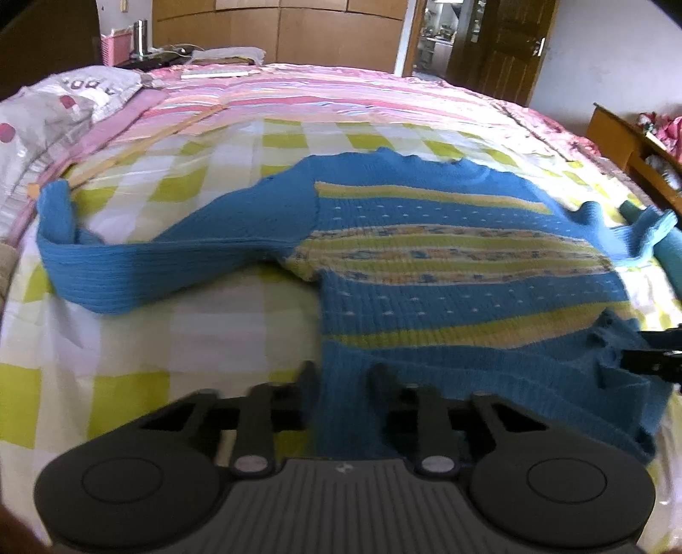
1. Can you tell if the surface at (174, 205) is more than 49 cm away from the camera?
No
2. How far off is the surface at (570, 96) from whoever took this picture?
About 152.4 cm
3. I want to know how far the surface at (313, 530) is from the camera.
About 4.2 cm
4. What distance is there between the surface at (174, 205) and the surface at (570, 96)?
About 261.4 cm
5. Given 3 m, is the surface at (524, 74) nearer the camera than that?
Yes
